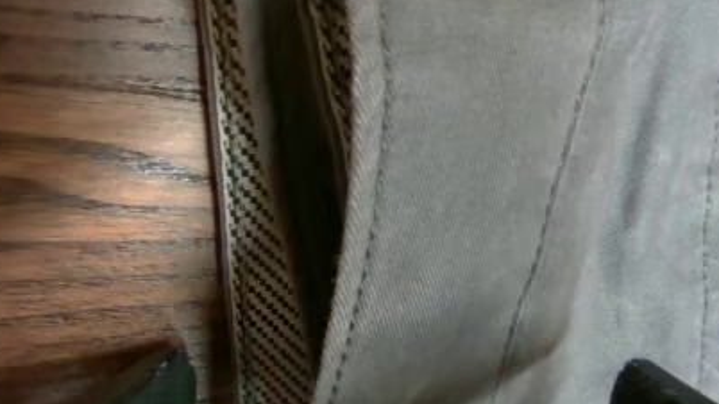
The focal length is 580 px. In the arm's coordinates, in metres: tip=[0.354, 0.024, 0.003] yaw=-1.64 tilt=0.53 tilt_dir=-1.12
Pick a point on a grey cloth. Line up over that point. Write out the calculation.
Grey cloth: at (578, 0)
Where the gripper would land: (398, 381)
Gap right in the picture ≈ 0.018 m
Gap up in the picture ≈ 0.059 m
Picture right, in the arm's axes = (cos(yaw), sin(yaw)) = (cos(-1.64), sin(-1.64)) = (-0.069, -0.998)
Picture up, in the arm's axes = (-sin(yaw), cos(yaw)) = (0.998, -0.069)
Move = gap right · picture right + gap up · picture up = 0.018 · (-0.069, -0.998) + 0.059 · (0.998, -0.069) = (0.058, -0.022) m
Target = tip + move = (0.354, 0.024) + (0.058, -0.022) = (0.412, 0.002) m
Length of the move = √(0.058² + (-0.022)²) = 0.062 m
Lined up before moving (within 0.02 m)? 0.062 ≥ 0.02, so no
